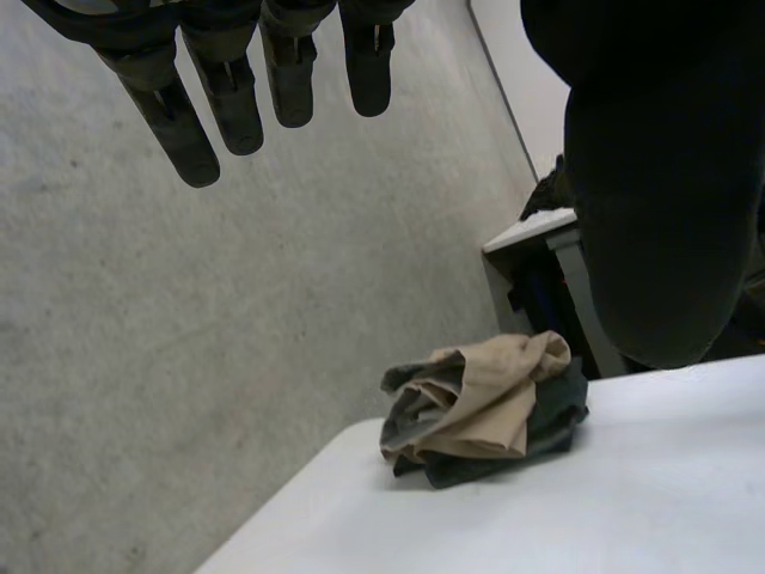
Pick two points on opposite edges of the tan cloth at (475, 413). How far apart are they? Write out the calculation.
True size ~ 13.3 cm
Opposite edges: (472, 345), (478, 457)
Size in pixels = sqrt((478 - 472)**2 + (457 - 345)**2) = 112 px
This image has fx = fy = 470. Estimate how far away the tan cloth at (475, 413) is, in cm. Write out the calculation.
Depth = focal length * true size / size in pixels = 470 * 13.3 / 112 = 55.8 cm
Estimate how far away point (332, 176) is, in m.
1.157
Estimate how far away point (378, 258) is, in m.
1.213
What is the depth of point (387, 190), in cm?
133.9
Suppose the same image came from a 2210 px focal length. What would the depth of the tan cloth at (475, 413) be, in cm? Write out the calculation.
Depth = focal length * true size / size in pixels = 2210 * 13.3 / 112 = 262.4 cm
